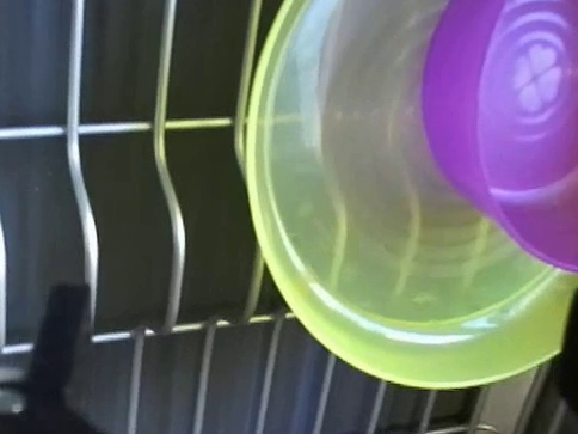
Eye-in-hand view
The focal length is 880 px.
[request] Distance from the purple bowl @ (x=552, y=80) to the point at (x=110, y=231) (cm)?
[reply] approximately 17.1 cm
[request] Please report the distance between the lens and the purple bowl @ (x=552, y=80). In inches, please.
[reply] approximately 13.4 in
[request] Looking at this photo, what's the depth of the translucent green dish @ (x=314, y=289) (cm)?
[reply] approximately 31.7 cm
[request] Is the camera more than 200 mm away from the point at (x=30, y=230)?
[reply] yes
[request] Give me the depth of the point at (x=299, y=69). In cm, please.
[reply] approximately 30.8 cm
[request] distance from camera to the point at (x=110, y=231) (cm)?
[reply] approximately 31.2 cm
